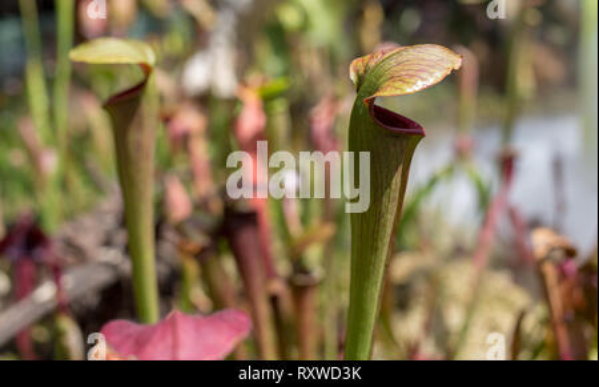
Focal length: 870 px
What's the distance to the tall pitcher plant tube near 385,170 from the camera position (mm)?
approx. 477 millimeters
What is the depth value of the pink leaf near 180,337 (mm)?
approx. 513 millimeters
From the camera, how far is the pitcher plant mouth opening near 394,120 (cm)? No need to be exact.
approx. 48 centimeters
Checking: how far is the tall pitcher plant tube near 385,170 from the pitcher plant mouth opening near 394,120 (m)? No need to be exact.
approx. 0.03 meters
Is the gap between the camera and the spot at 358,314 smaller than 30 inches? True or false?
true
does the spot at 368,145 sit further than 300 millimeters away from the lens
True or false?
true
